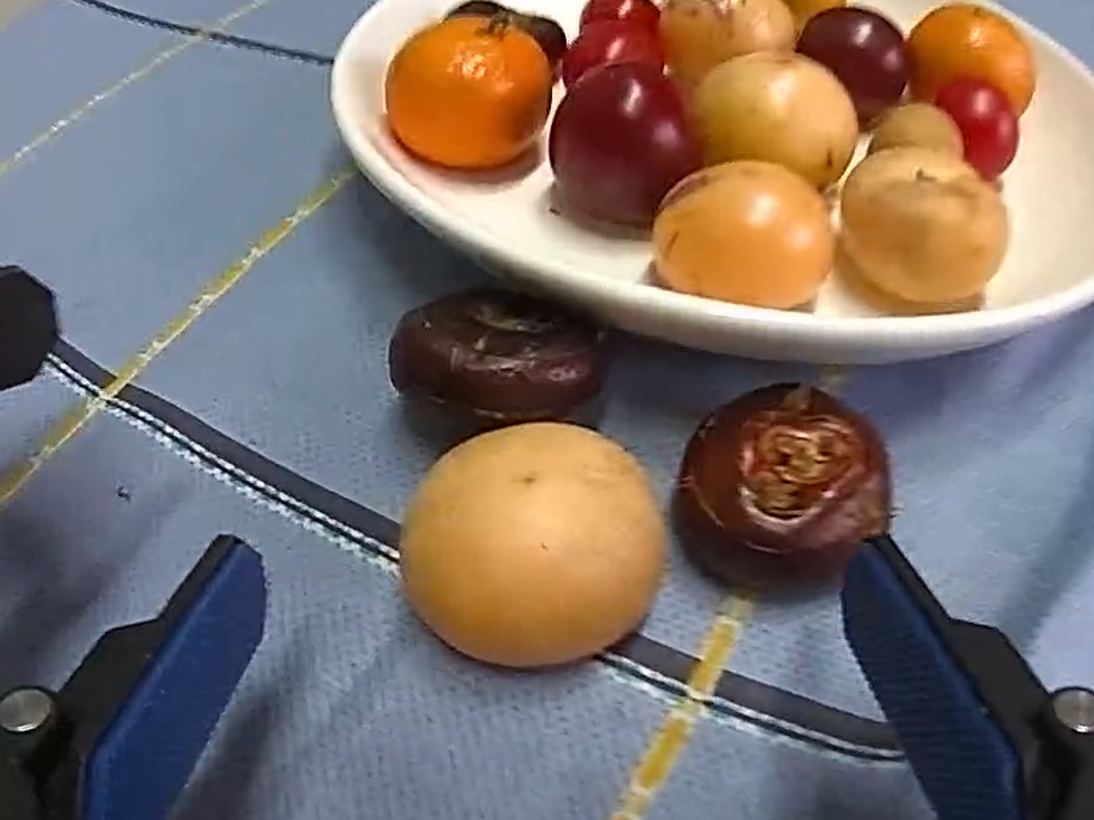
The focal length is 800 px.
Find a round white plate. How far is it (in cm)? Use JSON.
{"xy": [1079, 190], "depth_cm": 20.7}
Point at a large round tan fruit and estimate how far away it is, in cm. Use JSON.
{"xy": [530, 547], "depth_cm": 12.3}
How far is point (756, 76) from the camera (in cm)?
20.1
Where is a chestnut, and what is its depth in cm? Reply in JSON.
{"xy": [782, 477], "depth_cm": 14.0}
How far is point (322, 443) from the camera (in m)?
0.174
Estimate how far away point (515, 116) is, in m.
0.211
